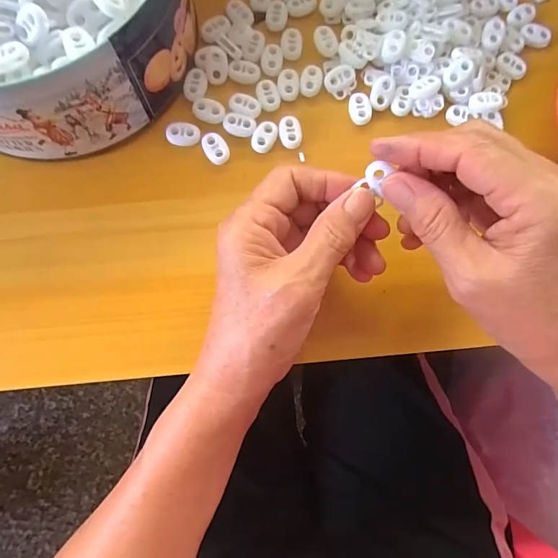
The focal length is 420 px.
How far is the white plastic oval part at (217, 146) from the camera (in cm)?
28.0
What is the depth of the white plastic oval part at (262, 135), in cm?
28.3
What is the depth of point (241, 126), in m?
0.279
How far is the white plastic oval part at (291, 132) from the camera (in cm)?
28.5
